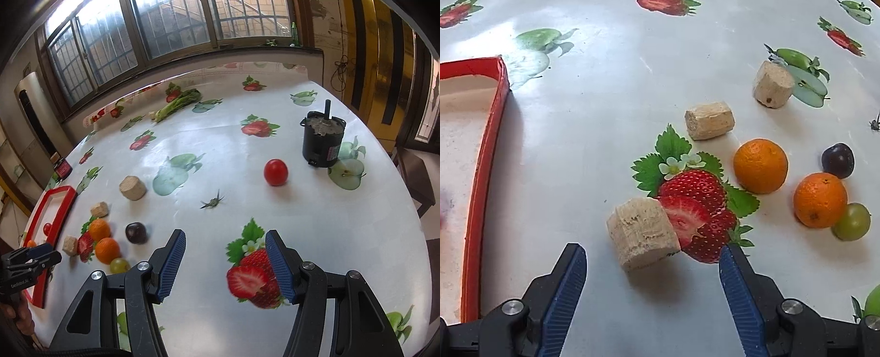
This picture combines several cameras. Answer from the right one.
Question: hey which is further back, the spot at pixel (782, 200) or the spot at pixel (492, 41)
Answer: the spot at pixel (492, 41)

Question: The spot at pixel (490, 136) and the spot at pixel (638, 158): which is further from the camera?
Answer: the spot at pixel (638, 158)

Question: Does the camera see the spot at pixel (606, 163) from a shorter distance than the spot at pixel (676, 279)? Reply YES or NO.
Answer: NO

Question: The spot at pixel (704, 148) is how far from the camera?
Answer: 19.7cm

